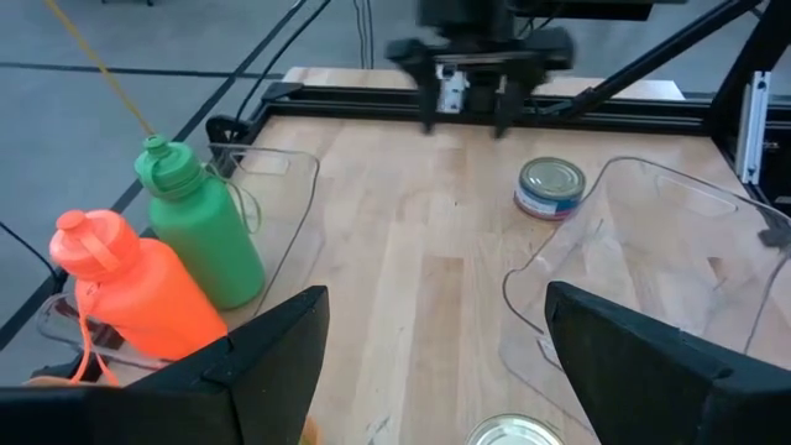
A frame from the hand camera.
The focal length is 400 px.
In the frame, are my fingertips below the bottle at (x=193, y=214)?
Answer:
yes
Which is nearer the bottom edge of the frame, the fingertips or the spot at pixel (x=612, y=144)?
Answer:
the fingertips
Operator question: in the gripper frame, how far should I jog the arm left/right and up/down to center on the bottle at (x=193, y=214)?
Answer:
left: 7.3 in, down: 2.0 in
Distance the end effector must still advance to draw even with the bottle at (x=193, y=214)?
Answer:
8.9 in
